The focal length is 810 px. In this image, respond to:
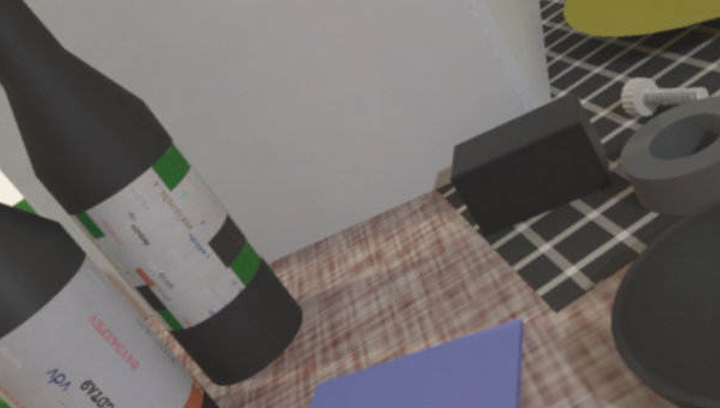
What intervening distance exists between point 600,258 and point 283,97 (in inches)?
8.05

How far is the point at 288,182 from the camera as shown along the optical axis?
0.481 m

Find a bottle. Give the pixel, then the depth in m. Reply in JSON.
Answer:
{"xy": [49, 327], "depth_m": 0.336}

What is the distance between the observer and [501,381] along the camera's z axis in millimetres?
300

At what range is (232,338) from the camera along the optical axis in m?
0.403

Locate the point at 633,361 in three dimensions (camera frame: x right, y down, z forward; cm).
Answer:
(8.0, 4.6, 23.4)

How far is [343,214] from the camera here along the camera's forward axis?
487 mm

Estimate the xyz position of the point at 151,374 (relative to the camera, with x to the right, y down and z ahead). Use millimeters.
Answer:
(-92, 75, 365)

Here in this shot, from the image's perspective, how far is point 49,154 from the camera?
363mm

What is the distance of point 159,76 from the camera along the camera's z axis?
0.458m

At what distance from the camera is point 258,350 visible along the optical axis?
408 millimetres

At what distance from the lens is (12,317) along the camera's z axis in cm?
33.0
